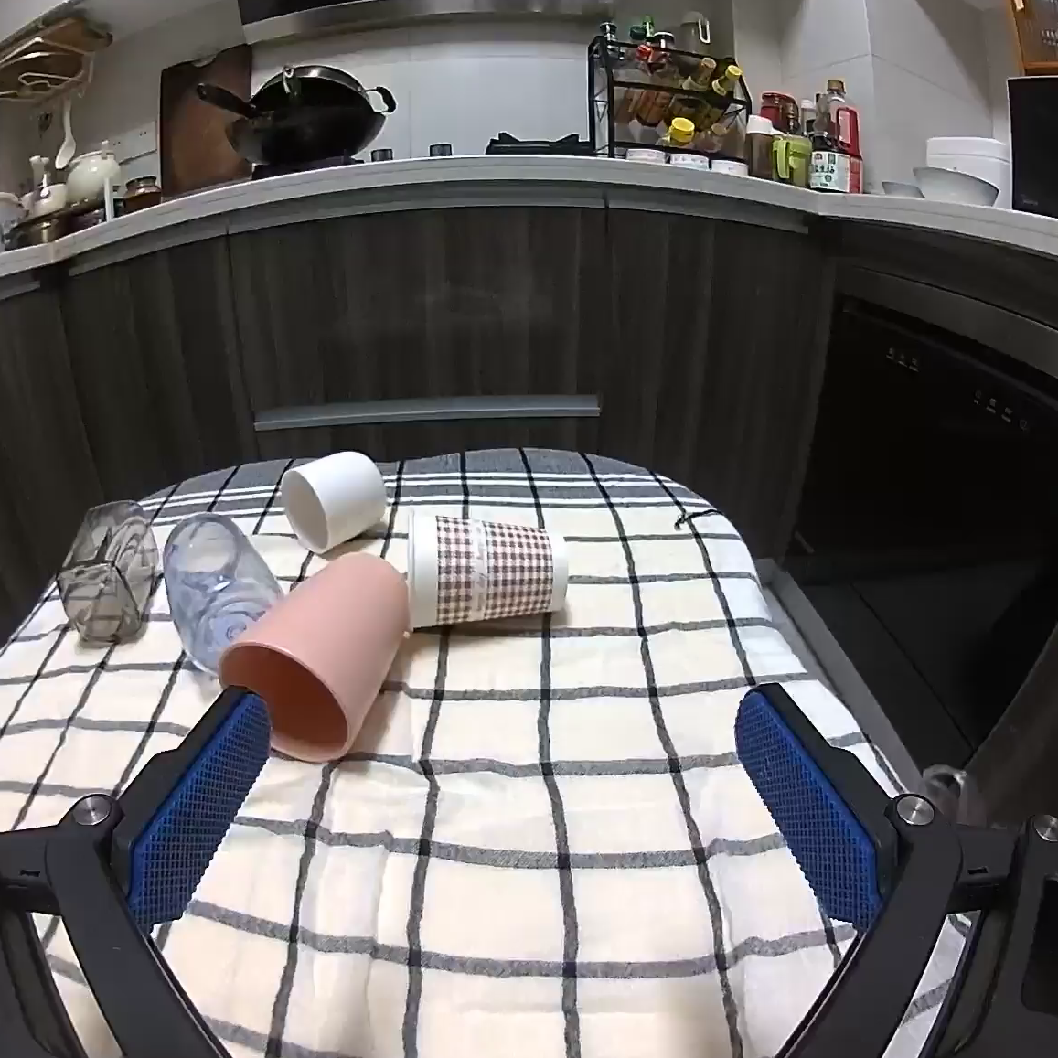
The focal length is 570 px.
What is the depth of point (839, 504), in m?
0.829
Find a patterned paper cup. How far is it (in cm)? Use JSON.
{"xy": [471, 571], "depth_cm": 31.3}
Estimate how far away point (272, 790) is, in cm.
23.3
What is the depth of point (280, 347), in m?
0.827
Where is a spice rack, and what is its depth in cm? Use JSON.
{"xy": [618, 80], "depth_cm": 90.5}
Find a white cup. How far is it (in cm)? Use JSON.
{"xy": [334, 496], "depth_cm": 38.9}
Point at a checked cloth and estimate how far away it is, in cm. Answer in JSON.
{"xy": [541, 876], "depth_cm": 20.0}
